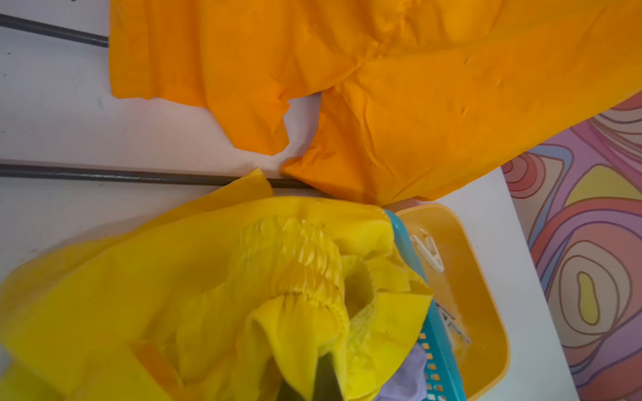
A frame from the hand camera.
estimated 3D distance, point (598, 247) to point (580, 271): 0.055 metres
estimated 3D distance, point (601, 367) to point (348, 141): 0.643 metres
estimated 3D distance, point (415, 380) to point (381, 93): 0.298 metres
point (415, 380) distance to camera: 0.291 metres
